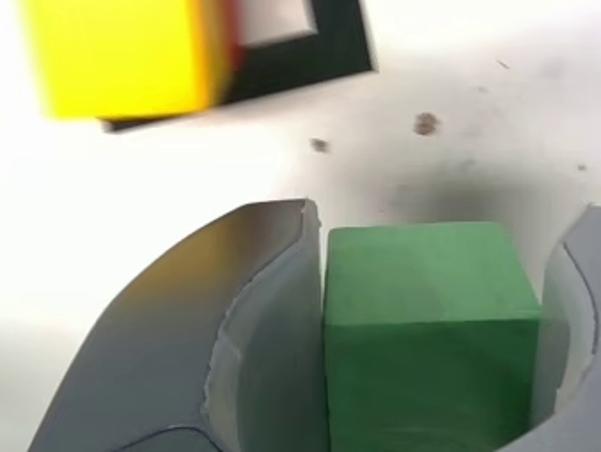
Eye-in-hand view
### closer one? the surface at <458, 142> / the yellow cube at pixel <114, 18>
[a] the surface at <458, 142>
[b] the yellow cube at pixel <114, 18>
b

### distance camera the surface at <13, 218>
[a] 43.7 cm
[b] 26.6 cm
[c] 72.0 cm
b

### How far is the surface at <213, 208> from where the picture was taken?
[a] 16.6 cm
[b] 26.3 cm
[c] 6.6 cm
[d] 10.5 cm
b

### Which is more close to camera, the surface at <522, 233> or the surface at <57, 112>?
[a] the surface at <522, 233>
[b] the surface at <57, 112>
b

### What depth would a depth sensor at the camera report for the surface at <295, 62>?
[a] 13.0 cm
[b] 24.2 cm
b

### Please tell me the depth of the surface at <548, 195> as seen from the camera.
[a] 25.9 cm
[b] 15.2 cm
a

